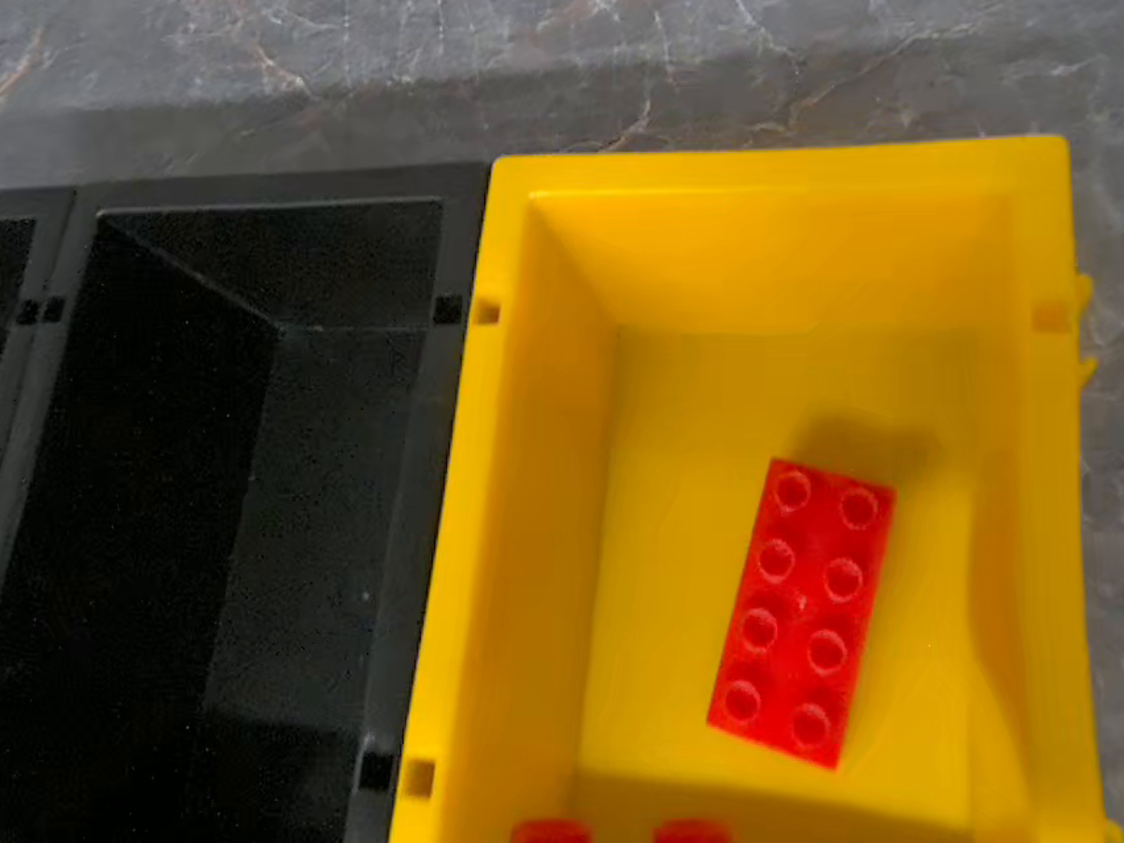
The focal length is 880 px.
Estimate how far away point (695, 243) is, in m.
0.20
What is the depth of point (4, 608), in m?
0.21
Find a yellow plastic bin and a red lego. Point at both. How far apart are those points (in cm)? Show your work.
Yellow plastic bin: at (826, 305), depth ≈ 22.6 cm
Red lego: at (800, 607), depth ≈ 20.8 cm
Difference across the image ≈ 6.9 cm
Depth difference = 22.6 − 20.8 = 1.8 cm
Total distance = √(difference across the image² + depth difference²) = √(6.9² + 1.8²) = 7.1 cm
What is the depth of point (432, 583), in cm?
17.5
